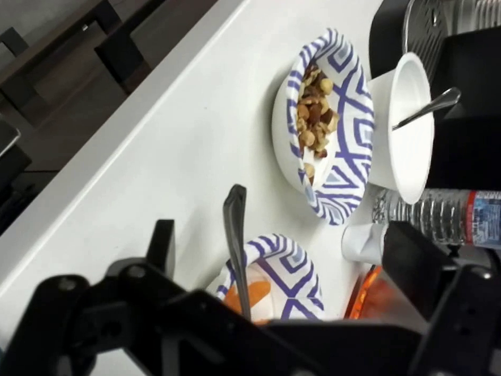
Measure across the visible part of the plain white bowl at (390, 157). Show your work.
True size ≈ 13.3 cm
Edge pixels: (401, 196), (402, 56)
Size in pixels = √((402 - 401)² + (196 - 56)²) = 140 px
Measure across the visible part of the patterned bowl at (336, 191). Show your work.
True size ≈ 14.0 cm
Edge pixels: (315, 213), (330, 29)
Size in pixels = √((330 - 315)² + (213 - 29)²) = 185 px
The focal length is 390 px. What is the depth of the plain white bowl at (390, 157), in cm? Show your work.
Distance from the camera = focal length · true size / size in pixels = 390 · 13.3 / 140 = 37.0 cm
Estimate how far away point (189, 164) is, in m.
0.240
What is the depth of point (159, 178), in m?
0.223
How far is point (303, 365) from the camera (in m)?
0.072
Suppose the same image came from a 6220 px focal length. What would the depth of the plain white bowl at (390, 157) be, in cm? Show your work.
Distance from the camera = focal length · true size / size in pixels = 6220 · 13.3 / 140 = 590.9 cm
